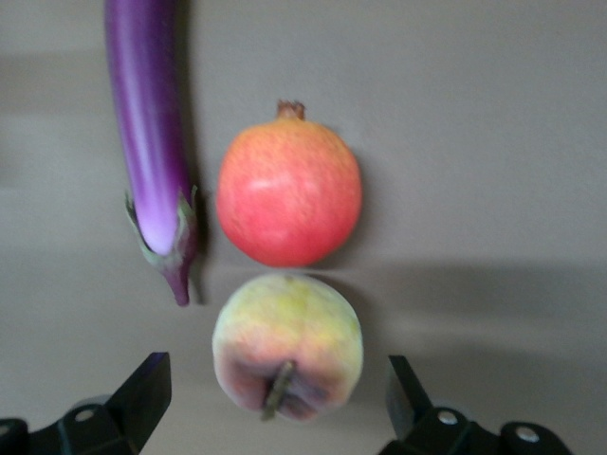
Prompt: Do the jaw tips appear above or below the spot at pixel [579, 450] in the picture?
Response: Above.

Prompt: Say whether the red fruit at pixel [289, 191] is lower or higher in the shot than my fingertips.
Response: Higher.

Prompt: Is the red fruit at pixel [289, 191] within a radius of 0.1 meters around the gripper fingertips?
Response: Yes.

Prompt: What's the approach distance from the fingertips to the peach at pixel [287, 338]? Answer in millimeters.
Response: 10

